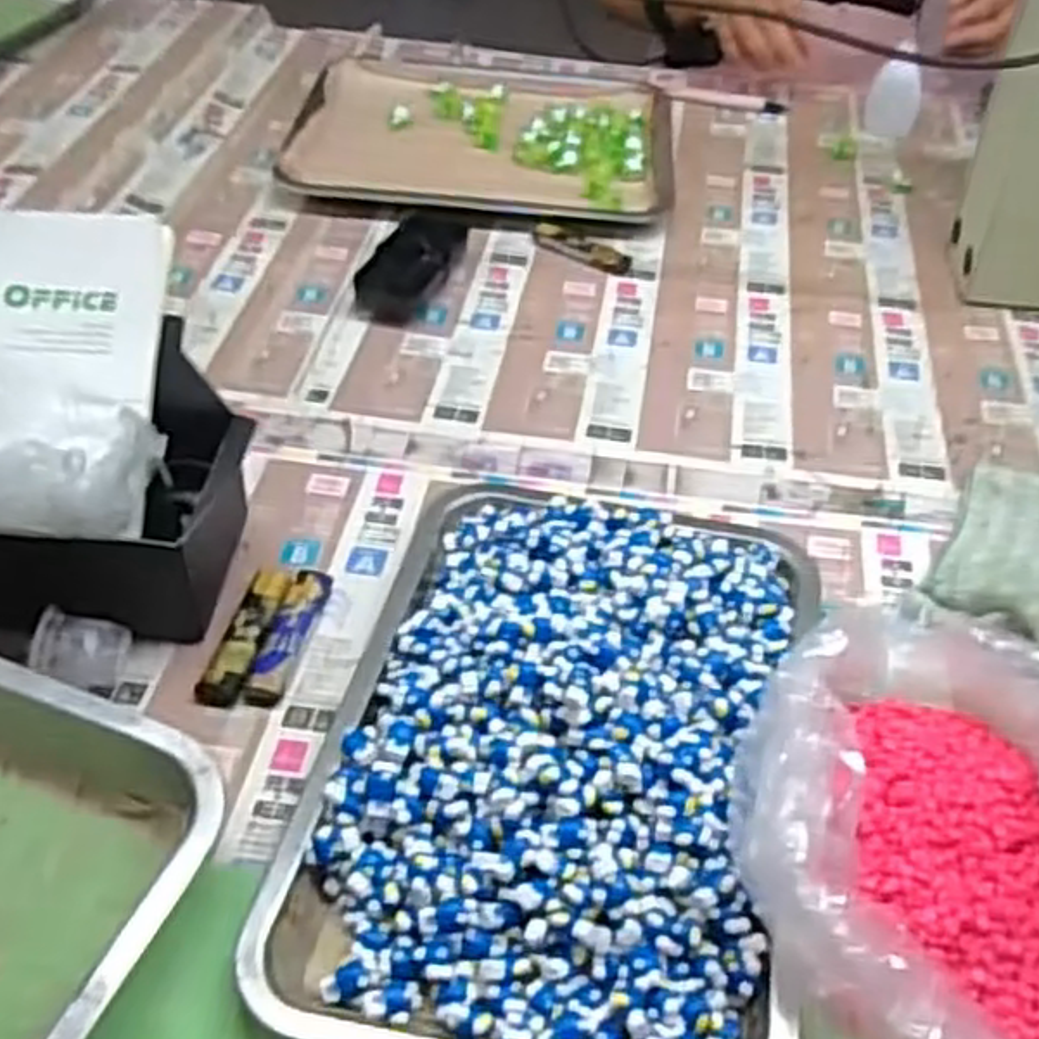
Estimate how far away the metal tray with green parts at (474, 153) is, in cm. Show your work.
Endpoints: (288, 131), (671, 166)
Physical size ~ 32.7 cm
Apparent size = sqrt((671 - 288)**2 + (166 - 131)**2) = 385 px
Focal length ~ 1120 px
Distance from the camera = focal length * physical size / apparent size = 1120 * 32.7 / 385 = 95.1 cm
